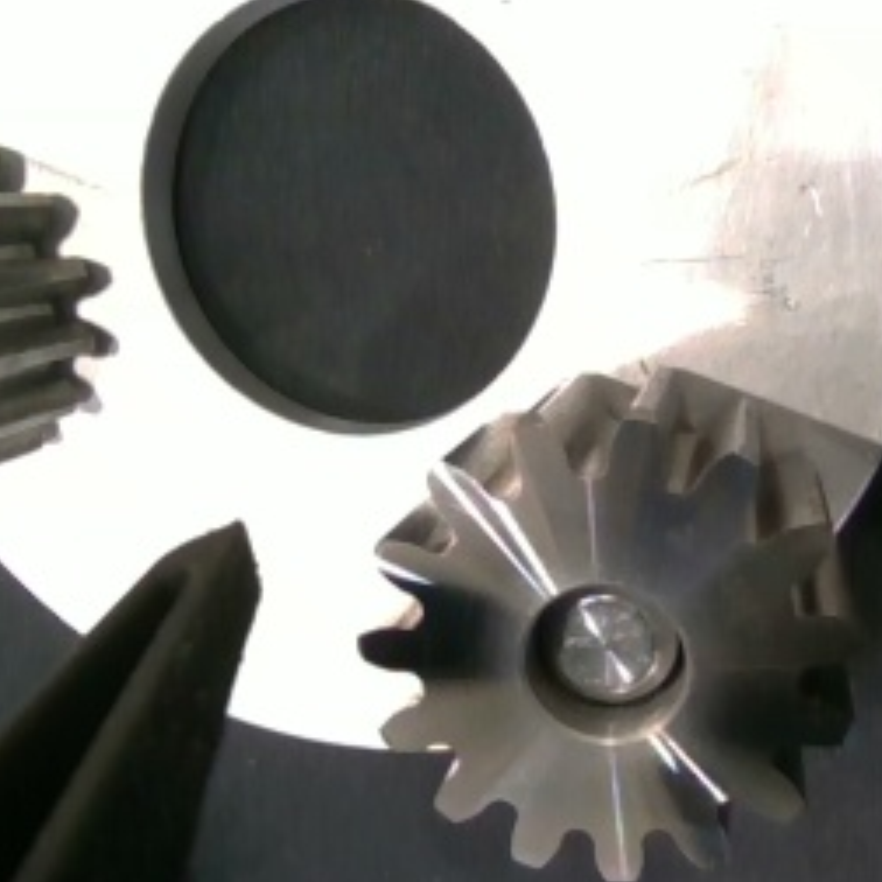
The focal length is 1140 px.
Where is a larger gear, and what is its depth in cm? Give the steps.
Pixel: (628, 638)
Opposite edges: (550, 402), (662, 836)
Span in pixels = √((662 − 550)² + (836 − 402)²) = 448 px
True span ≈ 4.5 cm
Depth = focal length × true span ÷ span in pixels = 1140 × 4.5 ÷ 448 = 11.5 cm
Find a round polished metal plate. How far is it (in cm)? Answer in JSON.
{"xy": [736, 99], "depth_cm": 12.1}
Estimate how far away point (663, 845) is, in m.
0.164
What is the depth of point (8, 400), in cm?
12.7
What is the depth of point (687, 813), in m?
0.112
